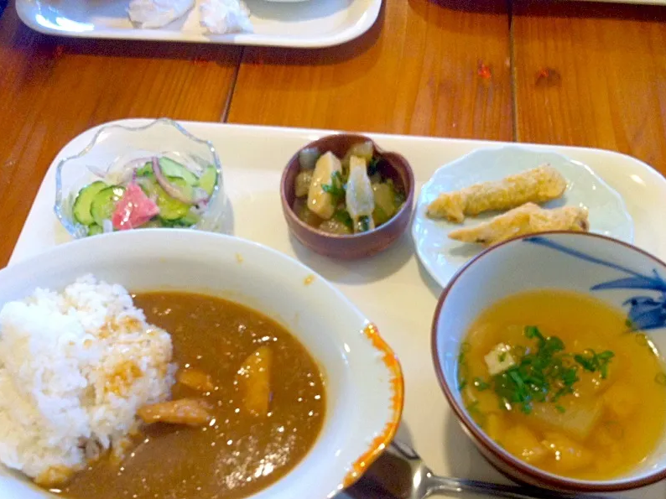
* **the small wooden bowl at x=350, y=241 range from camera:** 51.0 cm
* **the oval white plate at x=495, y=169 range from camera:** 56.6 cm
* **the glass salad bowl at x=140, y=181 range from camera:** 55.9 cm
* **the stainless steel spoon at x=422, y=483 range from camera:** 45.3 cm
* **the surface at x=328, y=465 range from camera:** 41.8 cm
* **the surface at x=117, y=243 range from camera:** 48.9 cm
